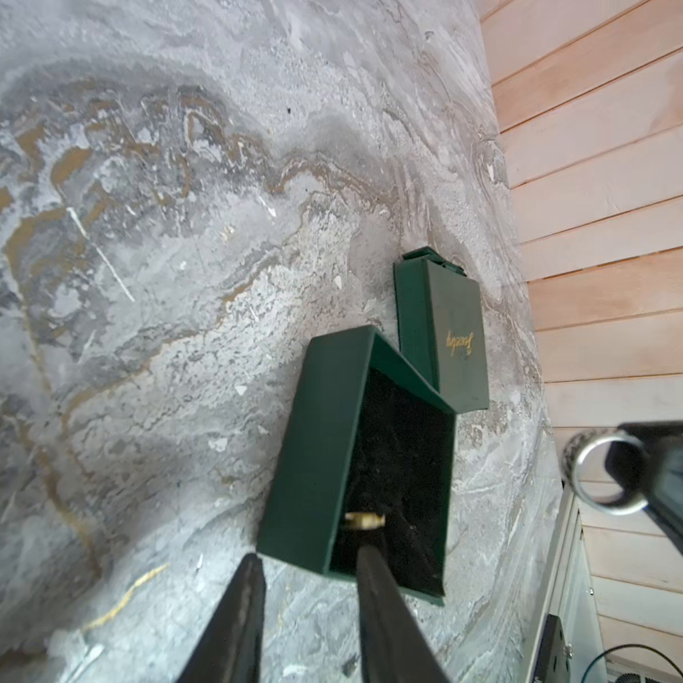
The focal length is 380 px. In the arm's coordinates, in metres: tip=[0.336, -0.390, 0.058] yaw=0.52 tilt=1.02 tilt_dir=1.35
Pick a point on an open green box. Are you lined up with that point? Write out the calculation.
Open green box: pixel (305, 449)
Where the gripper would land if it went straight down: (216, 538)
Error right in the image ≈ 0.028 m
Error up in the image ≈ 0.025 m
Image right, in the arm's axes = (cos(yaw), sin(yaw)) = (cos(0.52), sin(0.52)) = (0.868, 0.497)
Image up, in the arm's axes = (-sin(yaw), cos(yaw)) = (-0.497, 0.868)
Move = error right * image right + error up * image up = 0.028 * (0.868, 0.497) + 0.025 * (-0.497, 0.868) = (0.012, 0.036) m
New position = tip + move = (0.336, -0.390) + (0.012, 0.036) = (0.348, -0.354) m
Distance to move = sqrt(0.012^2 + 0.036^2) = 0.038 m
Lined up (within 0.02 m)? 0.038 >= 0.02, so no
